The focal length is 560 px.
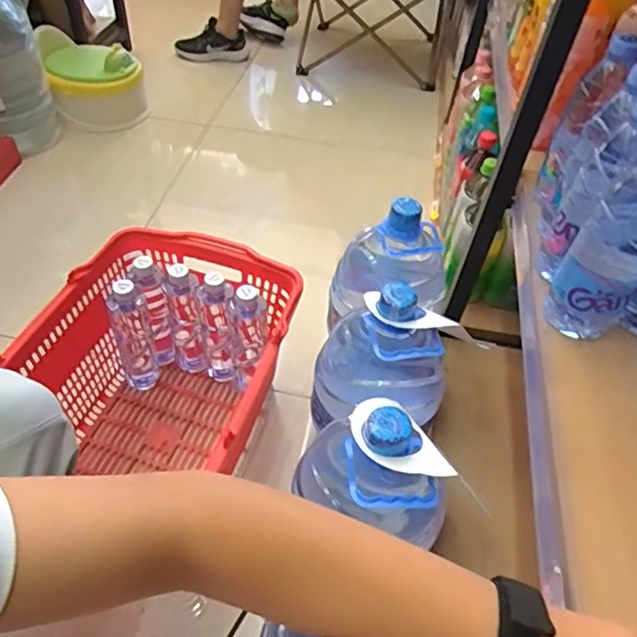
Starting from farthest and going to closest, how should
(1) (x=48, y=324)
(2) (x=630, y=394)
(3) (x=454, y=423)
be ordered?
(3) (x=454, y=423)
(1) (x=48, y=324)
(2) (x=630, y=394)

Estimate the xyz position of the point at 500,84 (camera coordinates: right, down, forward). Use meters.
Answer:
(0.318, -0.409, 1.017)

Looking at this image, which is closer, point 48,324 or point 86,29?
point 48,324

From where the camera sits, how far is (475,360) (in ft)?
3.096

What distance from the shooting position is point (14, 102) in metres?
1.265

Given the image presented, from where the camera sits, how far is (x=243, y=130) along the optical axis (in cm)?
165.2

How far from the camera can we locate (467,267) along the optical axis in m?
0.885

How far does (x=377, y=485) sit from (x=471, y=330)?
0.515m

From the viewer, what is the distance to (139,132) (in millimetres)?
1572

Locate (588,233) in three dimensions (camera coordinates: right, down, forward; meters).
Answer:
(0.246, -0.076, 0.529)

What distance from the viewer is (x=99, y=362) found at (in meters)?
0.909

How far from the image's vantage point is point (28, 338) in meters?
0.724

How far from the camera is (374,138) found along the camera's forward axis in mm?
1695

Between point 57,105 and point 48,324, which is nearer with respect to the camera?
point 48,324

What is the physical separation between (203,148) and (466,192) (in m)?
0.918

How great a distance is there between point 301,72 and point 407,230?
48.44 inches

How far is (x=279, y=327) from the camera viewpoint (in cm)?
79.4

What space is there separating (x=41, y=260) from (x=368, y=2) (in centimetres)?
144.6

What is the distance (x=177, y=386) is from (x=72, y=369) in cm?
19.3

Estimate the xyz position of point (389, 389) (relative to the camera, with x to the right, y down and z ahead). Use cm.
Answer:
(9.5, 9.8, 75.7)

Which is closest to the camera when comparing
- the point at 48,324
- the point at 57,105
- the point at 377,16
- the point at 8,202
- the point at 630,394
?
the point at 630,394

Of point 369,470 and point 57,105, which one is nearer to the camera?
point 369,470

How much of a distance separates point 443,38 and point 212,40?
0.737 meters
